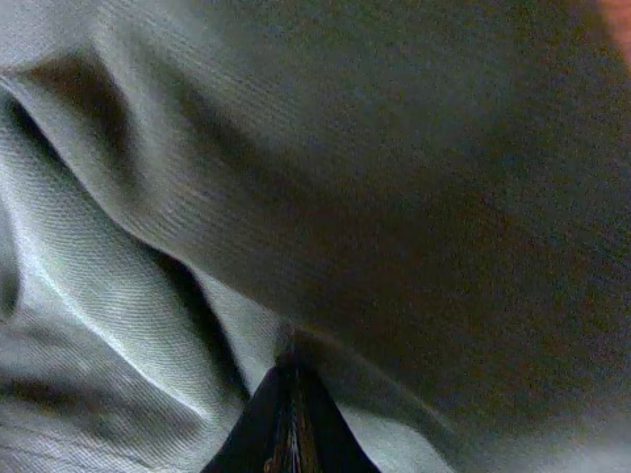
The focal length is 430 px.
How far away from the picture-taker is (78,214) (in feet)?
0.29

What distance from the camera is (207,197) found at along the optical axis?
7.8 centimetres

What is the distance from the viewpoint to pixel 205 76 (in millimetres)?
74

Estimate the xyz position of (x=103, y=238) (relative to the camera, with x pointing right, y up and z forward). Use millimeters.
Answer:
(-46, 0, 90)

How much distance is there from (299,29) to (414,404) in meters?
0.07

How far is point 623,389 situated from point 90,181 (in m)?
0.10

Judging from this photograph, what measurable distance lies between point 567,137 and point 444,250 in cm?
2.6

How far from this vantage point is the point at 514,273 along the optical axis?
0.247 feet

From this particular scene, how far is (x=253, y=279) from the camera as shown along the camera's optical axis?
0.08m

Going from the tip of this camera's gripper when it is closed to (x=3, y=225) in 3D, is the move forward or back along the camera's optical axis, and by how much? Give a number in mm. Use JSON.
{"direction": "forward", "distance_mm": 42}

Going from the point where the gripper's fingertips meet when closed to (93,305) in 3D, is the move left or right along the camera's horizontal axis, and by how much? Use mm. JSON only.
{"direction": "left", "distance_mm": 46}

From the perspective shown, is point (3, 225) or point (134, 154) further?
point (3, 225)

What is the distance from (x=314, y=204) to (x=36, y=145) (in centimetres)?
6.1

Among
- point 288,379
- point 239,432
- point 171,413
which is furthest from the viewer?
point 171,413

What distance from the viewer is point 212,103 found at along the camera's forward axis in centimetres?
7.5

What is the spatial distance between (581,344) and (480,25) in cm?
5.5

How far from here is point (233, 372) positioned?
0.343 ft

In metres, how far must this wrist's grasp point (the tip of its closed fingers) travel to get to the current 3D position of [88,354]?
0.06

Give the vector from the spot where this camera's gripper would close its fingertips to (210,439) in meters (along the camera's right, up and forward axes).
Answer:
(-0.021, -0.018, 0.014)

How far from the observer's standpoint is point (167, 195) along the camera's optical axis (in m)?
0.08

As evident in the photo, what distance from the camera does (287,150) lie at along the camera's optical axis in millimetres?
76

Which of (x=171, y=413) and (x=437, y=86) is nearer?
(x=437, y=86)

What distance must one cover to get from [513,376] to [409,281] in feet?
0.08

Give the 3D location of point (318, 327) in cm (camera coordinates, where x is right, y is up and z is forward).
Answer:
(0.1, -1.8, 8.4)

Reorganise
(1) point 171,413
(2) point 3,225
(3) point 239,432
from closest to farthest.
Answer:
(3) point 239,432
(1) point 171,413
(2) point 3,225

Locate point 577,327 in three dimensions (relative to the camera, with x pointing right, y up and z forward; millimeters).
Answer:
(44, -16, 75)

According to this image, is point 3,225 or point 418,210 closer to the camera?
point 418,210
